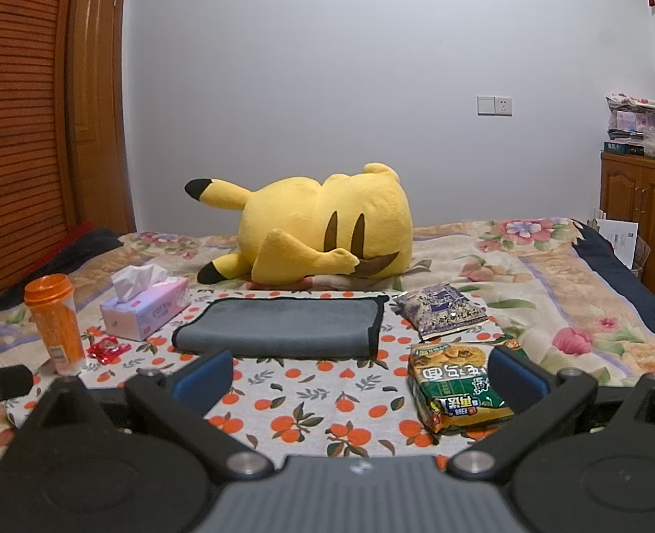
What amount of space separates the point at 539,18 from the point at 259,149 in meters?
1.595

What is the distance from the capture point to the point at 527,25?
1.444 metres

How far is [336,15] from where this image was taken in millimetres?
1606

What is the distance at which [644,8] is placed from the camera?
120.2 centimetres

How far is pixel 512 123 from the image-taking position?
1.623 meters

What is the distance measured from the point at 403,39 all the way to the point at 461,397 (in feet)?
5.739

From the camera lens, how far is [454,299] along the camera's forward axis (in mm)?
593

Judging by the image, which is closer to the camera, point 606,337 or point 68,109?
point 606,337

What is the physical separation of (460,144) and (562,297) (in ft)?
4.109

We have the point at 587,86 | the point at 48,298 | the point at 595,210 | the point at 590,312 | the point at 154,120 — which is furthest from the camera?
the point at 154,120

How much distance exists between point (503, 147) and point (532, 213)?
36.7 cm

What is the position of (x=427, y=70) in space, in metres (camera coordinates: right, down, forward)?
(0.457, -0.931, 1.625)

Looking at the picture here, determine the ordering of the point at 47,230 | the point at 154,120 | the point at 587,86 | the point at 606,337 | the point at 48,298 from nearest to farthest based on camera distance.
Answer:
the point at 48,298
the point at 606,337
the point at 47,230
the point at 587,86
the point at 154,120

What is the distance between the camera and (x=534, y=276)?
0.762m

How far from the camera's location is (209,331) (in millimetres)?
562

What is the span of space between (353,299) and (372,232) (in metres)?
0.167

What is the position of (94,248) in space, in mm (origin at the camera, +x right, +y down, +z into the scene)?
(-690, -47, 990)

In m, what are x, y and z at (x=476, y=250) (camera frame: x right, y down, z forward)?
(0.383, -0.041, 0.949)

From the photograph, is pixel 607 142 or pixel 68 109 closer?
pixel 68 109

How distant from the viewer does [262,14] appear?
5.423 ft

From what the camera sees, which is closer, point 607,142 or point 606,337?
point 606,337

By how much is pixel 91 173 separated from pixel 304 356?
180.4 centimetres

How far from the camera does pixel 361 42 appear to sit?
5.362 ft
